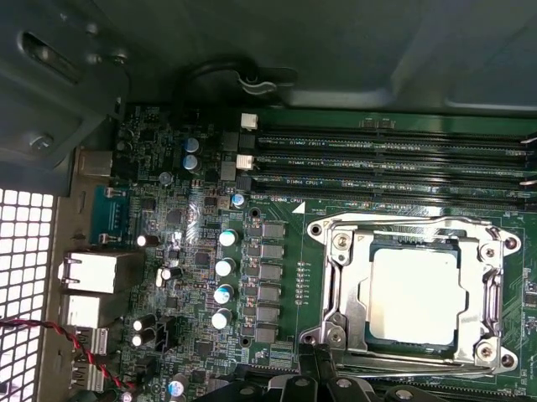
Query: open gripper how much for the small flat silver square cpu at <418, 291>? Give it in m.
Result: 0.04 metres
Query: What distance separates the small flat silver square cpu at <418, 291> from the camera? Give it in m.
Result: Approximately 0.16 metres.
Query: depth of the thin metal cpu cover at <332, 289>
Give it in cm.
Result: Estimated at 16 centimetres.
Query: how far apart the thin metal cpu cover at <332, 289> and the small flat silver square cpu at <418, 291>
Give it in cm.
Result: Best guess: 4 centimetres.
